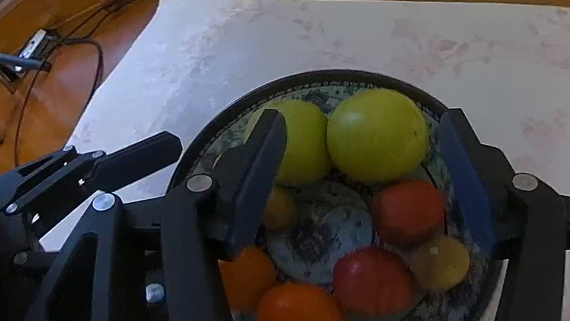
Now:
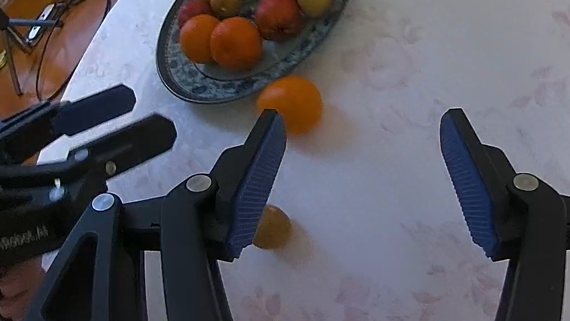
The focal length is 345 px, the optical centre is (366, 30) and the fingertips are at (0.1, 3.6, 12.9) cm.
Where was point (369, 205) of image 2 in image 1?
out of view
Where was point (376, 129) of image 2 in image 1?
out of view
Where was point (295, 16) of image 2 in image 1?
[406, 302]
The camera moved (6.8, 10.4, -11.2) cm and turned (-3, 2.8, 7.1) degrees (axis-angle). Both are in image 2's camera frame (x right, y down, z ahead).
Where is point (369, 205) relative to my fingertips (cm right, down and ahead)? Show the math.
In image 1: out of view, so can't triangulate
Depth ≈ 15.5 cm
Right of the camera ≈ 0.1 cm
Down from the camera ≈ 8.7 cm
Offset = (right, down, depth) - fingertips = (0.1, 8.7, 15.5) - (0.1, 3.6, 12.9) = (0.0, 5.1, 2.6) cm
If I closed now, would that point be between the fingertips? no
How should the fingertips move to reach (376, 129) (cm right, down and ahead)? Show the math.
In image 1: out of view, so can't triangulate
Depth ≈ 18.0 cm
Right of the camera = (x - centre x) × depth / focal length = (376 - 366) × 18.0 / 345 = 0.5 cm
Down from the camera = (y - centre y) × depth / focal length = (129 - 30) × 18.0 / 345 = 5.2 cm
Offset = (right, down, depth) - fingertips = (0.5, 5.2, 18.0) - (0.1, 3.6, 12.9) = (0.4, 1.6, 5.1) cm
If I closed now, would that point be between the fingertips? no
